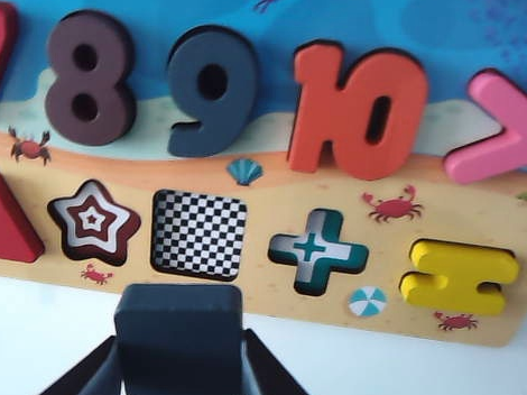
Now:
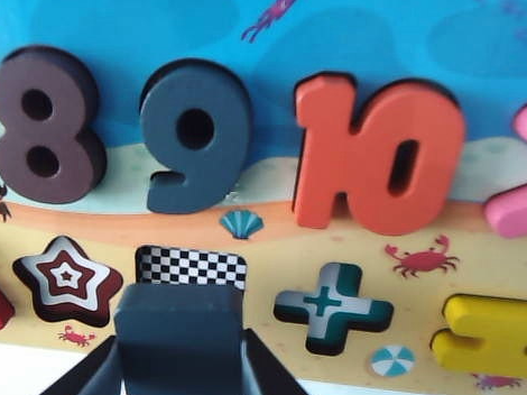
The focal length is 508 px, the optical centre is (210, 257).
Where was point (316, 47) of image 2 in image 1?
[312, 21]
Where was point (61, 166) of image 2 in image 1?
[99, 112]
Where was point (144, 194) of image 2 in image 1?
[165, 142]
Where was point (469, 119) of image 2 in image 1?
[432, 83]
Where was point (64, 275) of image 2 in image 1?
[90, 218]
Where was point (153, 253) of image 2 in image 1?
[167, 199]
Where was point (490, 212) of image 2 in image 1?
[448, 163]
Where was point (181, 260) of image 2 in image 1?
[191, 207]
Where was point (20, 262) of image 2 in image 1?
[53, 204]
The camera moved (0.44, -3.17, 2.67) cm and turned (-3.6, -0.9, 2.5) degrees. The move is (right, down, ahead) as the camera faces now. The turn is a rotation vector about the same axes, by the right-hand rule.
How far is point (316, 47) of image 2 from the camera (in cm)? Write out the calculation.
In image 1: (312, 21)
Lens distortion: small
With the camera's turn undone = (312, 21) rotated by (3.6, 0.9, -2.5) degrees = (312, -24)
Shift in y = -24 - 47 = -71 px
Pixels from centre = -24 - 257 = -281 px
Depth = (focal length * move down - pixels from centre * move ahead) / shift = (508 * (-3.17) - (-281) * 2.67) / (-71) = (-1610.36 - (-750.27)) / (-71) = -860.09 / (-71) = 12.1 cm
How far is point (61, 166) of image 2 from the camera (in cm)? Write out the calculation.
In image 1: (99, 112)
Lens distortion: small
With the camera's turn undone = (99, 112) rotated by (3.6, 0.9, -2.5) degrees = (98, 82)
Shift in y = 82 - 166 = -84 px
Pixels from centre = 82 - 257 = -175 px
Depth = (focal length * move down - pixels from centre * move ahead) / shift = (508 * (-3.17) - (-175) * 2.67) / (-84) = (-1610.36 - (-467.25)) / (-84) = -1143.11 / (-84) = 13.6 cm
